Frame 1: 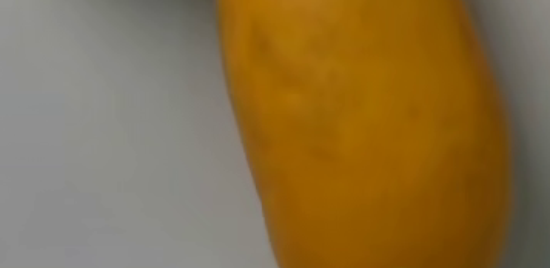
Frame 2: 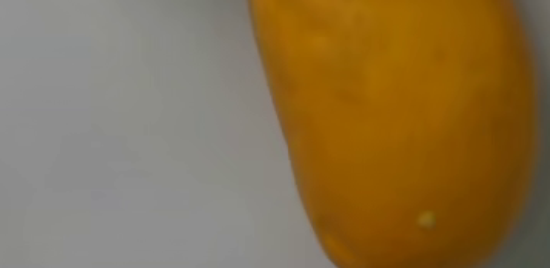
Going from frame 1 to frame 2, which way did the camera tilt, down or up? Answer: down
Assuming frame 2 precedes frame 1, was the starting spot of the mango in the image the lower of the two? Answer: no
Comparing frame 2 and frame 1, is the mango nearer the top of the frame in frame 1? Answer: no
